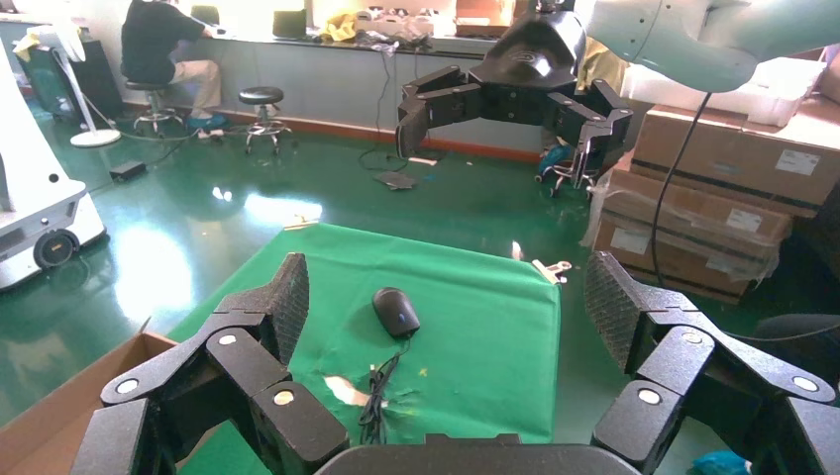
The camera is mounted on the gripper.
grip width for the mouse at pixel (396,311) = 0.06 metres
object length the mouse at pixel (396,311) = 0.09 metres
